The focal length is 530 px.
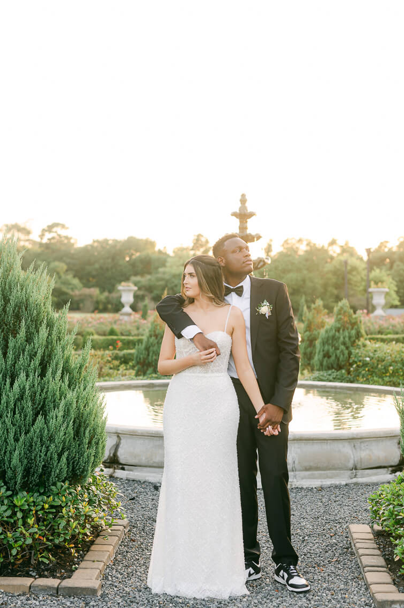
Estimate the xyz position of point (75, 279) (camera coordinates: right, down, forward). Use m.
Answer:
(-11.31, -2.17, 47.70)

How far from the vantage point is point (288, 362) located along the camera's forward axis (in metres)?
3.21

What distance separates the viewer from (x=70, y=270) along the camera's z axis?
52719 millimetres

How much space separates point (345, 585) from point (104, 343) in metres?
14.4

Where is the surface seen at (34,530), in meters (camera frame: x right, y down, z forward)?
(-0.95, 1.29, 3.04)

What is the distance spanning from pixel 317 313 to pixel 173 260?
127 feet

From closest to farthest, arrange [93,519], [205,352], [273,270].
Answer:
[205,352] → [93,519] → [273,270]

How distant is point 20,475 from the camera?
10.2 feet

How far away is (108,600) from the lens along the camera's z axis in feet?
9.54

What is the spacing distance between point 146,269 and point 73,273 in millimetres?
7366

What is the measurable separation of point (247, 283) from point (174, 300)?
513 mm

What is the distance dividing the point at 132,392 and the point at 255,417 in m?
6.08

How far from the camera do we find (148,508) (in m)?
4.54

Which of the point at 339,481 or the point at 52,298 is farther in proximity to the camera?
the point at 339,481

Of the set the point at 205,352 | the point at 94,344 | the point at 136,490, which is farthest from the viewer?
the point at 94,344

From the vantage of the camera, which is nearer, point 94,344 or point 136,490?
point 136,490

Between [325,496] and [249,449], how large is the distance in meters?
1.93

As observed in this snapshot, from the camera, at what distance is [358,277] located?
47.0m

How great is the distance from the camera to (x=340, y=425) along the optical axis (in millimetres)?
6260

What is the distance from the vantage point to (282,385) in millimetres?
3152

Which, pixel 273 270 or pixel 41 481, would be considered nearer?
pixel 41 481

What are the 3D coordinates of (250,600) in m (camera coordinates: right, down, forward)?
(0.27, 1.63, 2.95)

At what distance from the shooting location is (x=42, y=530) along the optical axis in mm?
3130
